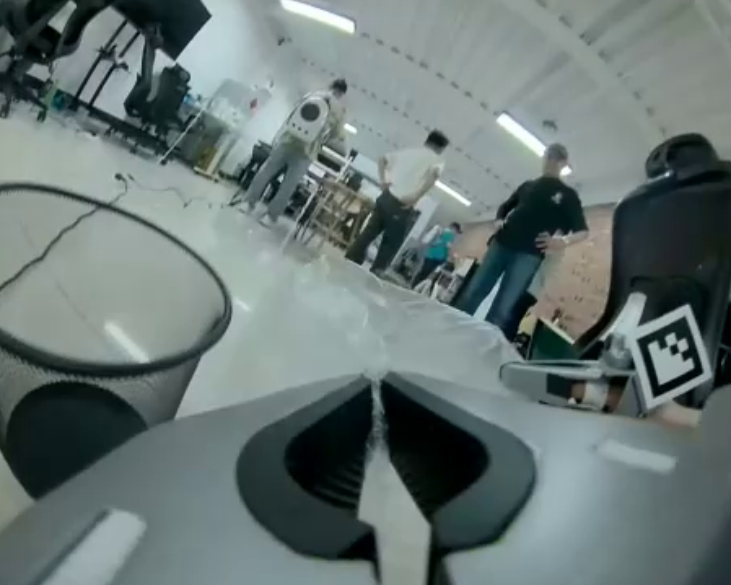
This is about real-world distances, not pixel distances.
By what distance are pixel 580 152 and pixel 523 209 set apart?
2307 mm

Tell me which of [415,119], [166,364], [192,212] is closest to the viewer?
[166,364]

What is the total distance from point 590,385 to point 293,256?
73.39 inches

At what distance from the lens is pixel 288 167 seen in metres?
2.215

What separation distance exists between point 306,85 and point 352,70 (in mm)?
1604

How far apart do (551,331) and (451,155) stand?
13.326 feet

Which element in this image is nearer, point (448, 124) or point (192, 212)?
point (192, 212)

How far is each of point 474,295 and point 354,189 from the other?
1517mm

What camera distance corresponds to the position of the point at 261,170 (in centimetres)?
215.2

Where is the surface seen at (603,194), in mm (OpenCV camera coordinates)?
(3244, -1235, 2325)

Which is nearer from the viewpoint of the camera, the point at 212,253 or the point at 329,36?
the point at 212,253

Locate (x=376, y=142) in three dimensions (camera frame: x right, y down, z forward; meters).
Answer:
(0.226, -3.431, 4.995)

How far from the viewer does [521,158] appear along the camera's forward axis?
10.330 feet

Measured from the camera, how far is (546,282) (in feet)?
8.927

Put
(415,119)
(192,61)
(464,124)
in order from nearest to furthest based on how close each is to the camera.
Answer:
(192,61) → (464,124) → (415,119)

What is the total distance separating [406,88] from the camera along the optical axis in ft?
10.297

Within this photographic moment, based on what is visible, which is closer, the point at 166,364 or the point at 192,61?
the point at 166,364

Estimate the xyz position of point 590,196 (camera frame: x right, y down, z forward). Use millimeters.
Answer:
(3245, -1295, 2561)

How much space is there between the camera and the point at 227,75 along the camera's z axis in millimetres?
2738

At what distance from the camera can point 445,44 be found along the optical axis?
1933 millimetres

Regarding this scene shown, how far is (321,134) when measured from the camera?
205.6 centimetres

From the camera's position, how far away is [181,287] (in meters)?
0.234

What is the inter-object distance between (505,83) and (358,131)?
3.674 m
